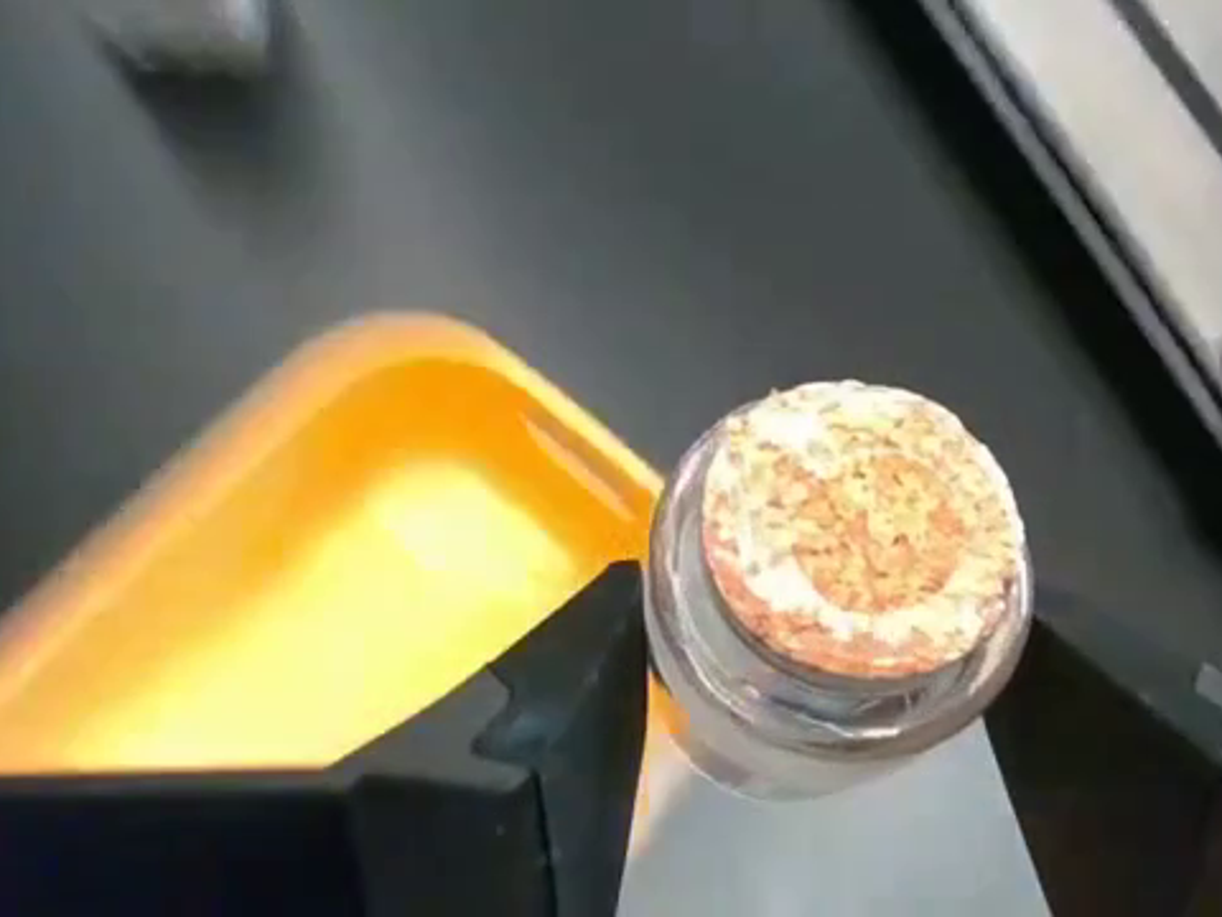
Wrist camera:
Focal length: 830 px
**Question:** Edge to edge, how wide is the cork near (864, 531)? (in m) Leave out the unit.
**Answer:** 0.031

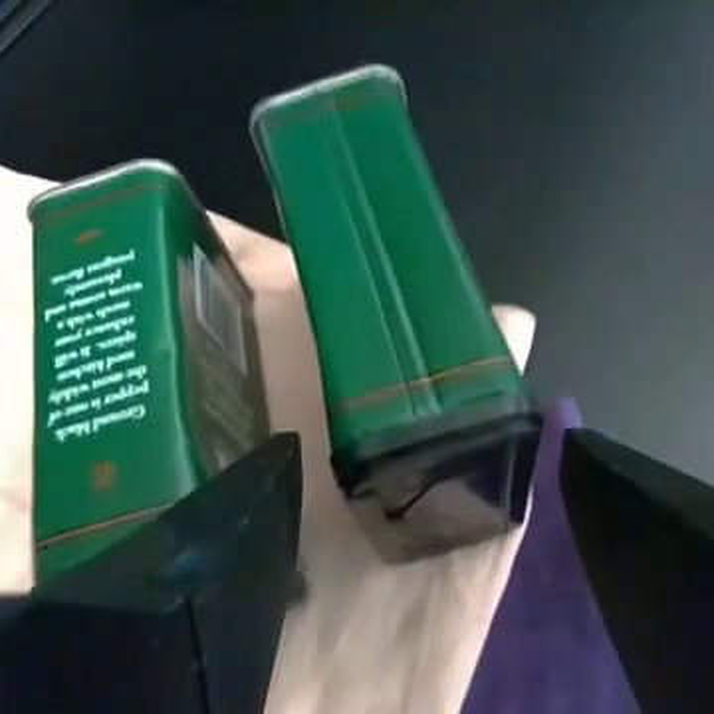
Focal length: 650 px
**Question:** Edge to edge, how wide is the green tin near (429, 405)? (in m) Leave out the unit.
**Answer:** 0.026

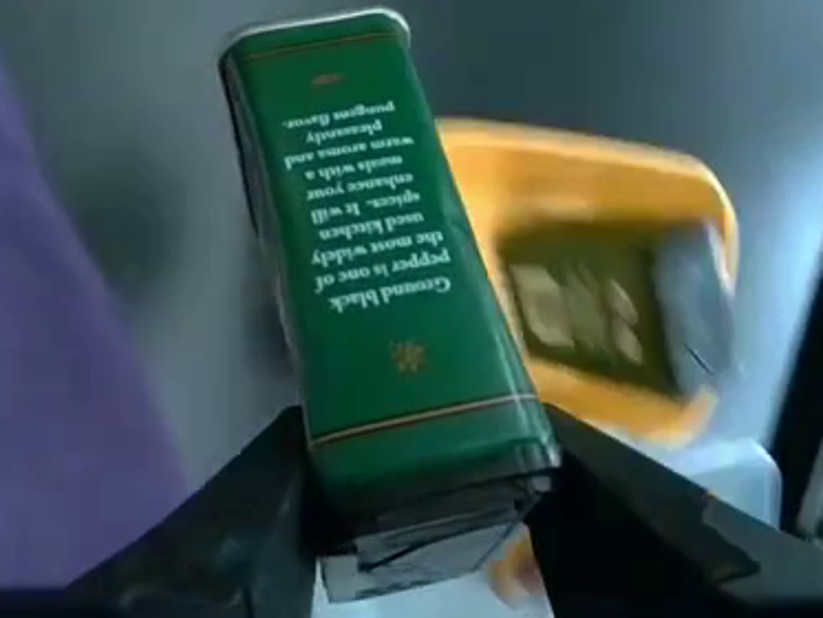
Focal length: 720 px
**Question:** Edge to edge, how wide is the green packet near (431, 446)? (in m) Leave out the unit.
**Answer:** 0.028

